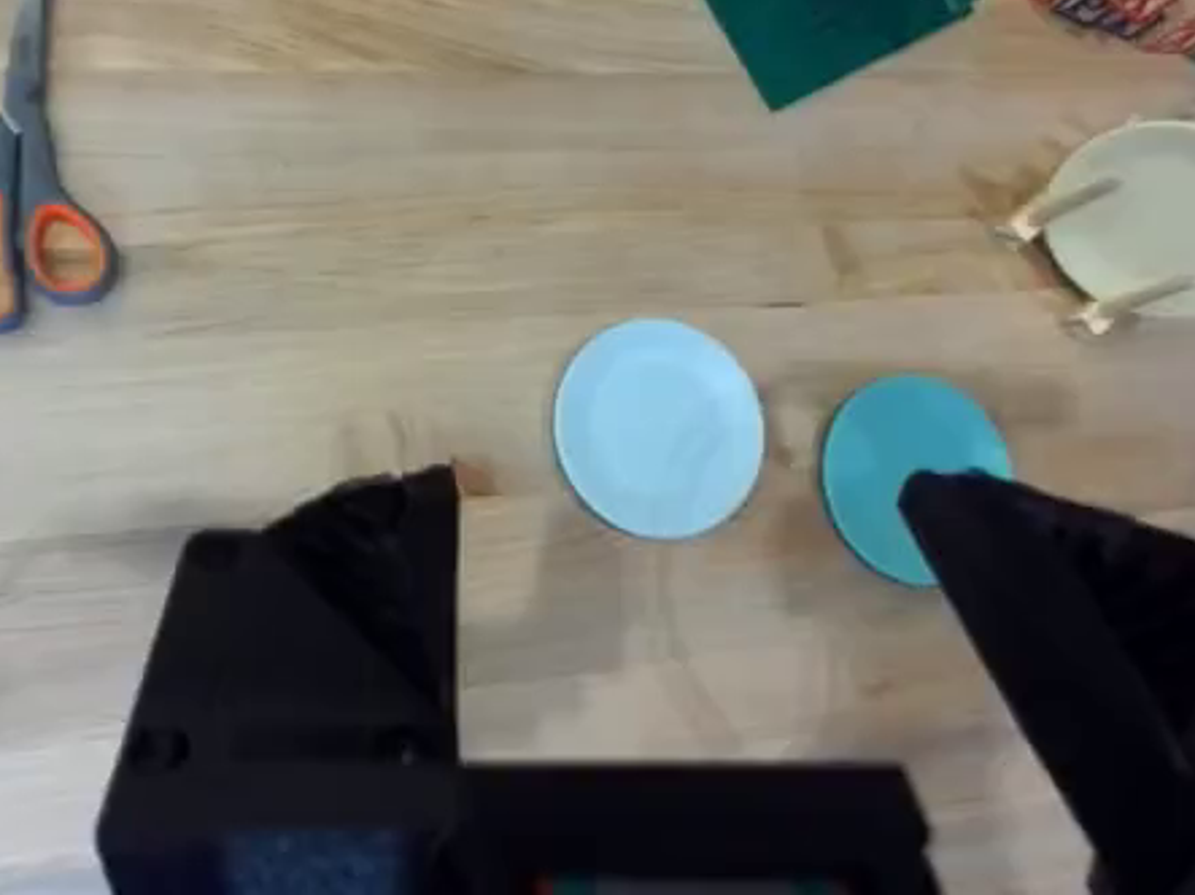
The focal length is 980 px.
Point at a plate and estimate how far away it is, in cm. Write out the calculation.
Location: (656, 424)
Edges: (658, 319), (658, 537)
Size in pixels = 537 - 319 = 218 px
True size ≈ 11.5 cm
Distance from the camera = focal length * true size / size in pixels = 980 * 11.5 / 218 = 51.7 cm
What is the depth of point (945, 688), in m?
0.52
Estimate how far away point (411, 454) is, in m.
0.49
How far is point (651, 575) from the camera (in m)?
0.50
